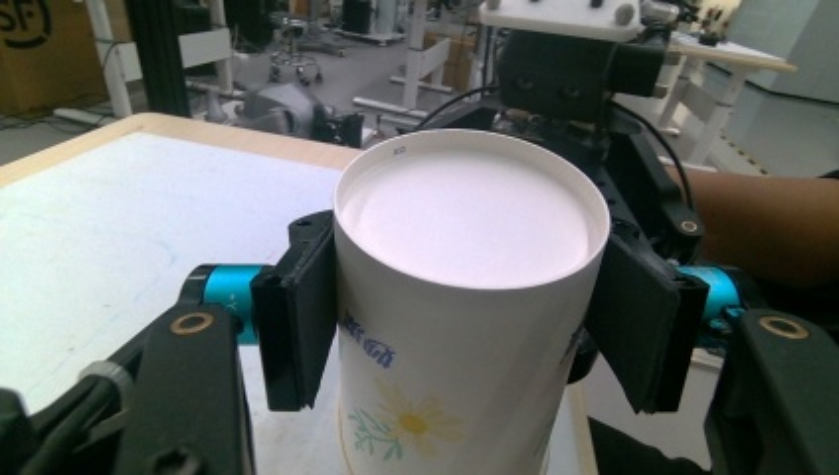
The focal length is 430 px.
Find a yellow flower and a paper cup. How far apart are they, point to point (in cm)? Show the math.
Yellow flower: at (418, 422), depth ≈ 8.8 cm
Paper cup: at (473, 216), depth ≈ 8.8 cm
Gap in the image plane ≈ 4.4 cm
Depth gap = 8.8 - 8.8 = 0.0 cm
Total distance = sqrt(gap in the image plane^2 + depth gap^2) = sqrt(4.4^2 + 0.0^2) = 4.4 cm
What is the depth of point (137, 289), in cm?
30.4
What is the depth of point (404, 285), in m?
0.074
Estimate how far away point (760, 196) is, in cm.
28.3
